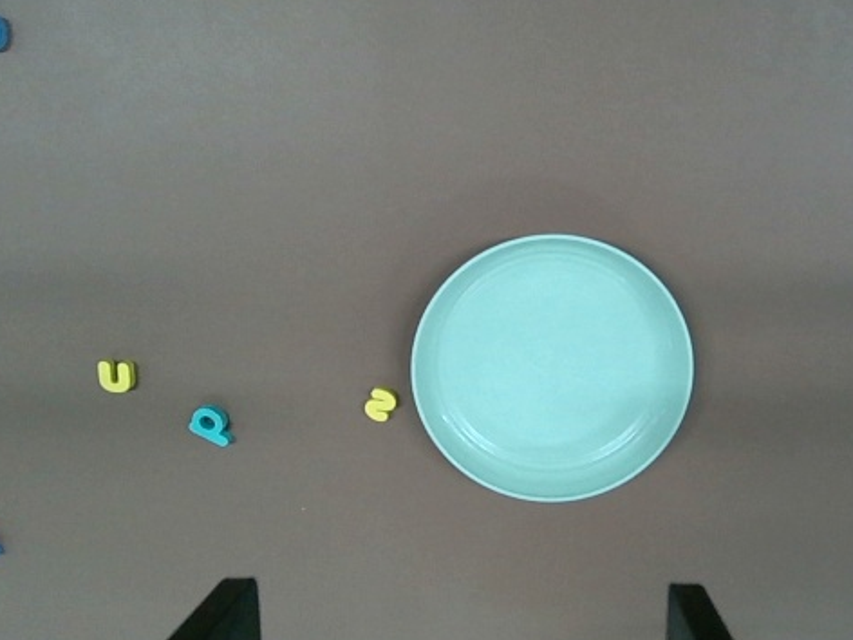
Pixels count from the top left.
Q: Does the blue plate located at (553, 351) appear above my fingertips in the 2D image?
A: yes
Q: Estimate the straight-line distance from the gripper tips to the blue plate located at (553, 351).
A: 0.352m
